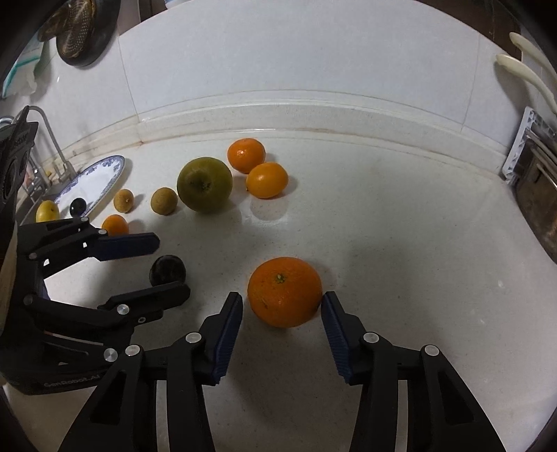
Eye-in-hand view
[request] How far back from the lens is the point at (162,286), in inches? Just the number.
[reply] 4.4
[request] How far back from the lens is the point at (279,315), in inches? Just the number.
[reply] 4.1
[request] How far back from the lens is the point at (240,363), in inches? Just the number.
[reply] 4.3
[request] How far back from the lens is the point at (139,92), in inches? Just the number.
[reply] 10.1
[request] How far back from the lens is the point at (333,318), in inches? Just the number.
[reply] 3.6
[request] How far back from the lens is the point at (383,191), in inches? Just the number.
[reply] 7.8
